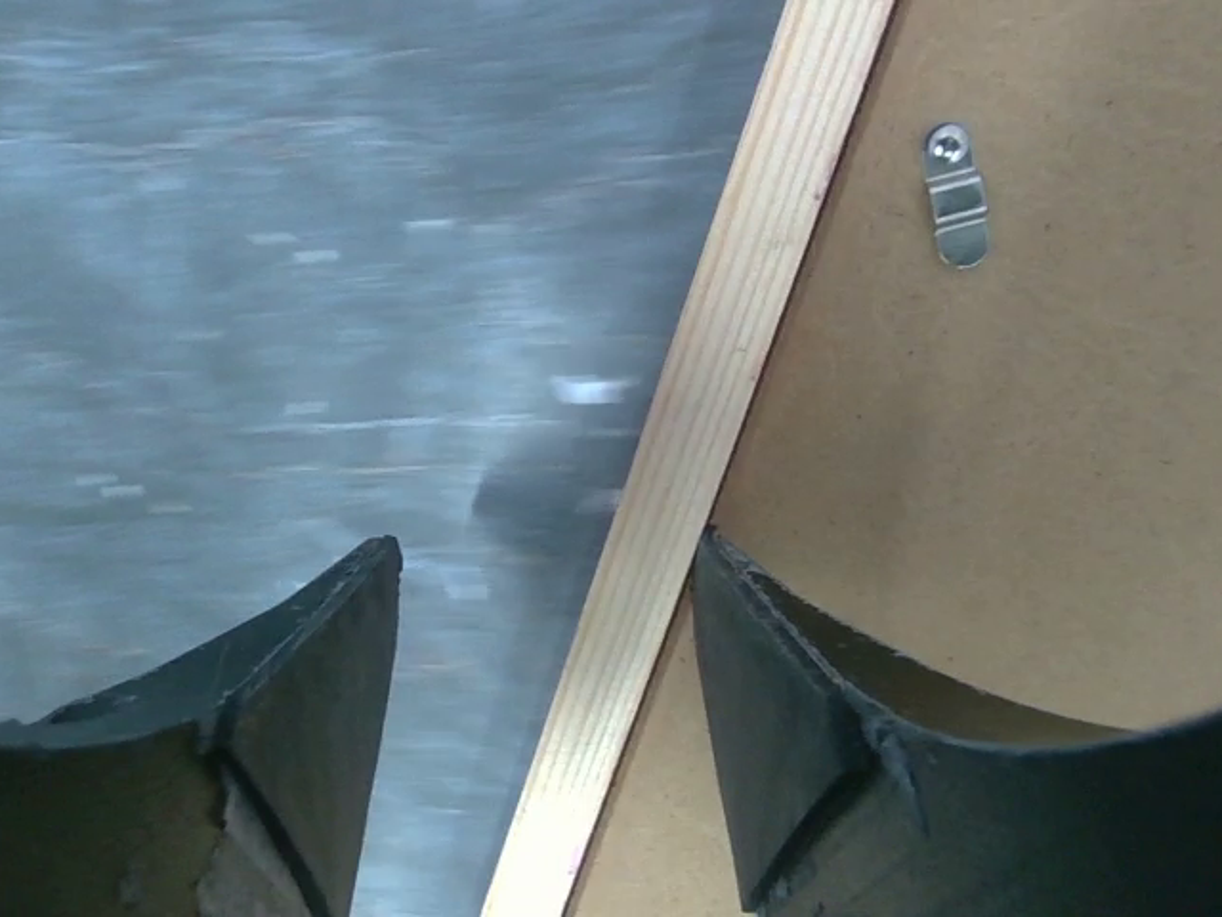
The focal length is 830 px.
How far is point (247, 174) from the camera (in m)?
0.174
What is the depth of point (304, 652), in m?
0.092
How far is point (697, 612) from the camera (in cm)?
13.7
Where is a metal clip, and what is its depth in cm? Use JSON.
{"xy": [957, 195], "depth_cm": 14.0}
